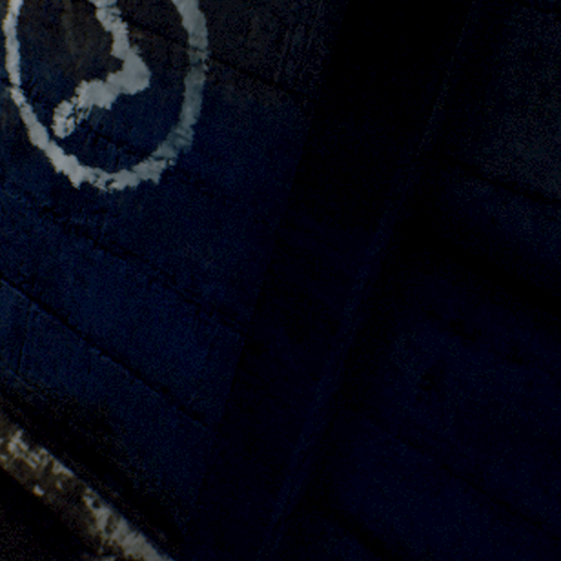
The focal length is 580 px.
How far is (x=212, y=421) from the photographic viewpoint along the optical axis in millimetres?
1774

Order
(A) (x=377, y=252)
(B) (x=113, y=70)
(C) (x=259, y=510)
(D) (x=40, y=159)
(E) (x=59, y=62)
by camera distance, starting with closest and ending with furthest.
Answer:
(A) (x=377, y=252) < (C) (x=259, y=510) < (B) (x=113, y=70) < (E) (x=59, y=62) < (D) (x=40, y=159)

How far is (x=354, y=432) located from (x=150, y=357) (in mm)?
681

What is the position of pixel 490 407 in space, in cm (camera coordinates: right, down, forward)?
(47, 27, 129)

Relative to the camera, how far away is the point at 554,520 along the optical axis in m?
1.27

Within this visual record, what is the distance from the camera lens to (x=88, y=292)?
194 cm

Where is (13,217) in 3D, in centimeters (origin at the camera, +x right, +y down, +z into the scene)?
(-87, -23, 206)

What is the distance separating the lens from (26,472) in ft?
7.26

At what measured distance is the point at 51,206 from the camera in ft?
6.36

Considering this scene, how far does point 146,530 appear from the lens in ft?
6.63

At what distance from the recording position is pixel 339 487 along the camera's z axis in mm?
1576

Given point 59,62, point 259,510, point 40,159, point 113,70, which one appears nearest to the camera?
point 259,510

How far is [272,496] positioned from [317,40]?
38.9 inches

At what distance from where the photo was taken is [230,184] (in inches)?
60.1

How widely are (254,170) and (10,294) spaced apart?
1.14 metres

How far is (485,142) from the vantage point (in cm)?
113

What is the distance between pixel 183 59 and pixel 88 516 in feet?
4.88

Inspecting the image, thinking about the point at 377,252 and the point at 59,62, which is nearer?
the point at 377,252

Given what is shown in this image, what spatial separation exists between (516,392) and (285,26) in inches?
38.5

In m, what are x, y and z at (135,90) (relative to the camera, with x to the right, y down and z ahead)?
(-0.40, -0.54, 1.62)

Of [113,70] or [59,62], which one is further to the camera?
[59,62]

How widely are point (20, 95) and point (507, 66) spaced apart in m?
1.52
